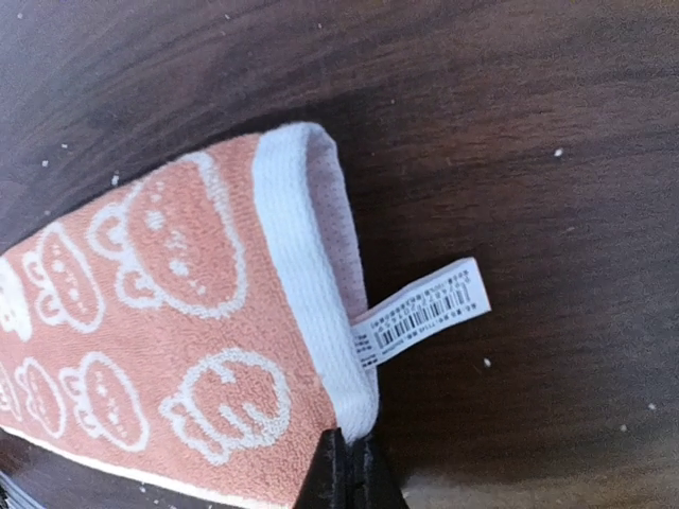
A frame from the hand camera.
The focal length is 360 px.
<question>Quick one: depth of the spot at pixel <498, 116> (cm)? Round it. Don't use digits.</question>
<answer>Eight centimetres</answer>
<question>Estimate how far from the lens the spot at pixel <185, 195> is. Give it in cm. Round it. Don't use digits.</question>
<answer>Ten centimetres</answer>
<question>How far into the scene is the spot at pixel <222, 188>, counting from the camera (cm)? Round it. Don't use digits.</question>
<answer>Ten centimetres</answer>
